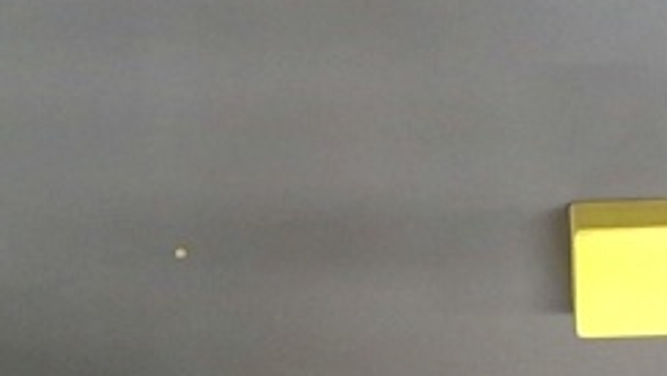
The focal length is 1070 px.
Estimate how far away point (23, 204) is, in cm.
51.1
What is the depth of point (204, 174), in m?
0.502
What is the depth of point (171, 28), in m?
0.483
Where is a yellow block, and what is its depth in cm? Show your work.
Location: (629, 273)
Endpoints: (628, 198), (634, 335)
Span in pixels = sqrt((634 - 628)**2 + (335 - 198)**2) = 137 px
Physical span ~ 6.2 cm
Distance from the camera = focal length * physical span / span in pixels = 1070 * 6.2 / 137 = 48.4 cm
